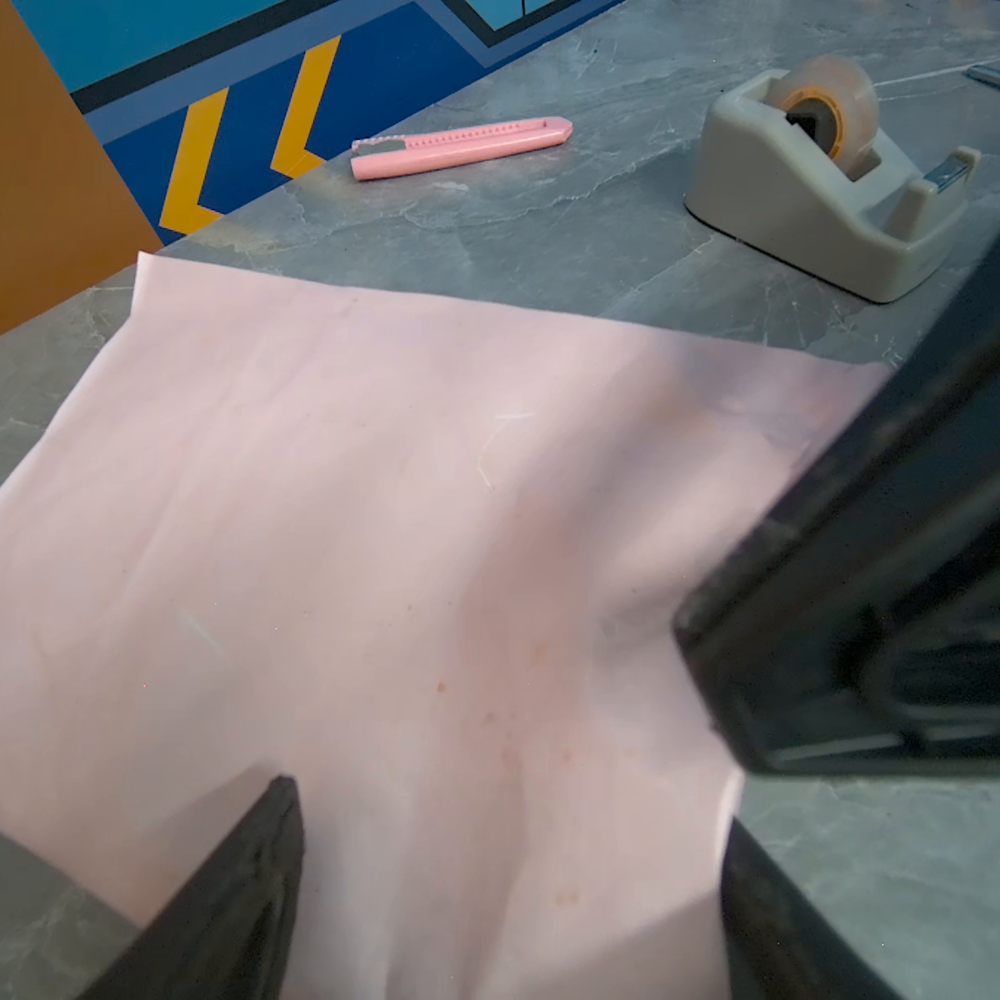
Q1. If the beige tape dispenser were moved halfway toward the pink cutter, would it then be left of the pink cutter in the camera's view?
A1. No.

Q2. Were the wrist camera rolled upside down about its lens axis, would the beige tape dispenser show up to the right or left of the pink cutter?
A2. Left.

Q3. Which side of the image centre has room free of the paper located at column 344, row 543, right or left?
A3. Right.

